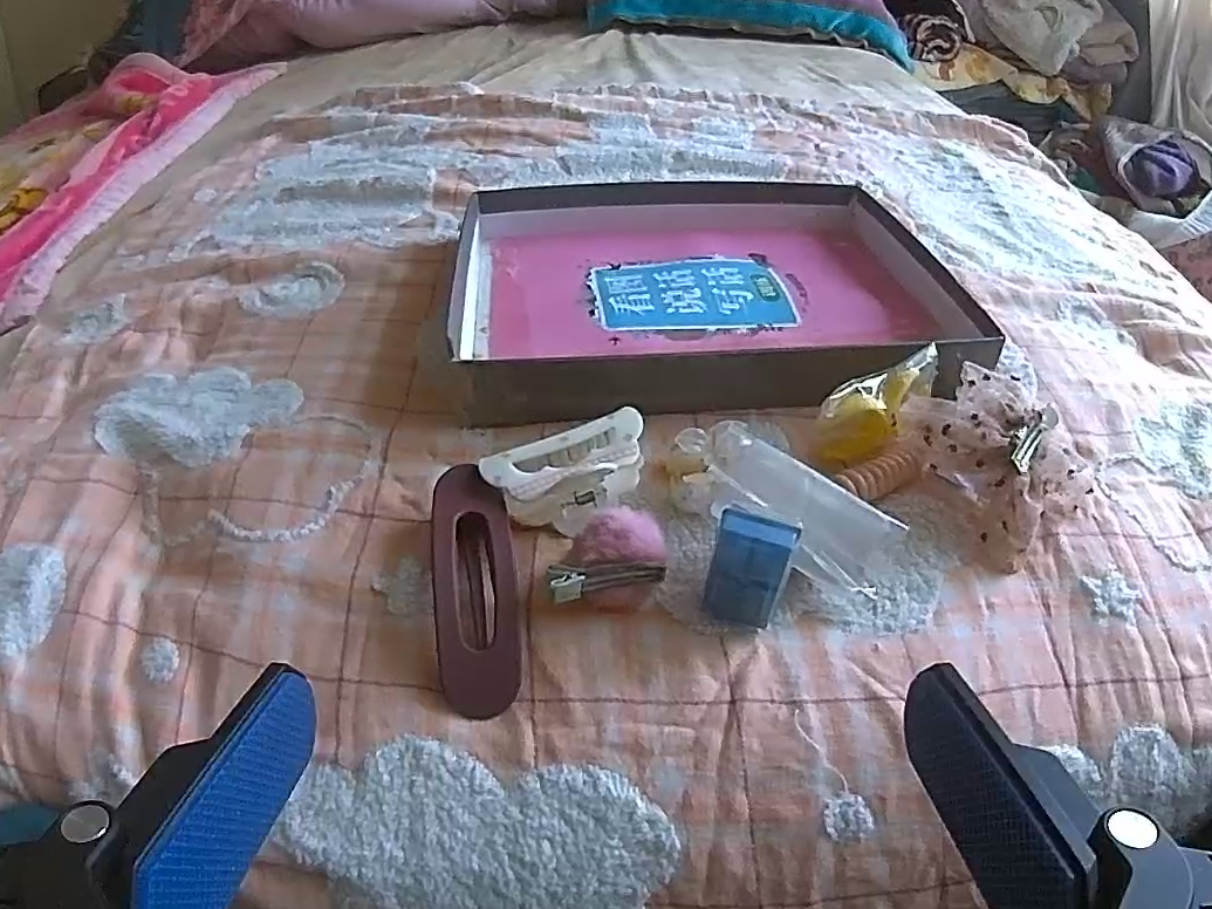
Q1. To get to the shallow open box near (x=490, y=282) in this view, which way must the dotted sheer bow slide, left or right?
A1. left

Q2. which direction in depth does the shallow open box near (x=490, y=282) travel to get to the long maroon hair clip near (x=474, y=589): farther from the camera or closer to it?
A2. closer

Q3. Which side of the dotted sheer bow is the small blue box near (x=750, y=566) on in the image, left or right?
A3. left

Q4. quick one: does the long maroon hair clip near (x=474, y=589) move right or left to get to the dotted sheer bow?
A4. right

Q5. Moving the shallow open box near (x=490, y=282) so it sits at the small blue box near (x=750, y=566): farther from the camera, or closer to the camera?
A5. closer

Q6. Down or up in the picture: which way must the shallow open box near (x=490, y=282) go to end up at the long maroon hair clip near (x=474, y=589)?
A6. down

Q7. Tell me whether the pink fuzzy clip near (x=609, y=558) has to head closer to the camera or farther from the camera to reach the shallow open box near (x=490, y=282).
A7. farther

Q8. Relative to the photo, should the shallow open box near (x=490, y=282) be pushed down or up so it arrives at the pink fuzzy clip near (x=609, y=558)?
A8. down

